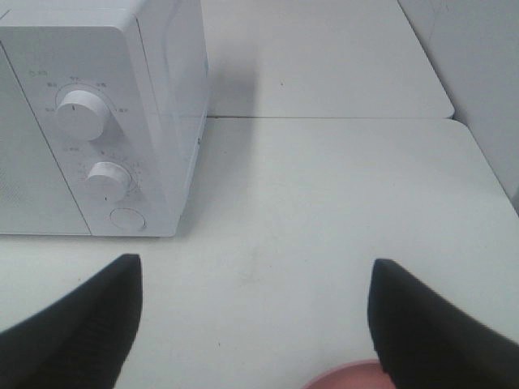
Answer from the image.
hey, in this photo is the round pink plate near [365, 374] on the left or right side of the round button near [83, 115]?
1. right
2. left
1.
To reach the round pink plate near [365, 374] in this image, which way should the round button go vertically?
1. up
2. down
2.
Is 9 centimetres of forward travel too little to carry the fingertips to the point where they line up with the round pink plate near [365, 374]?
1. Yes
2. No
1.
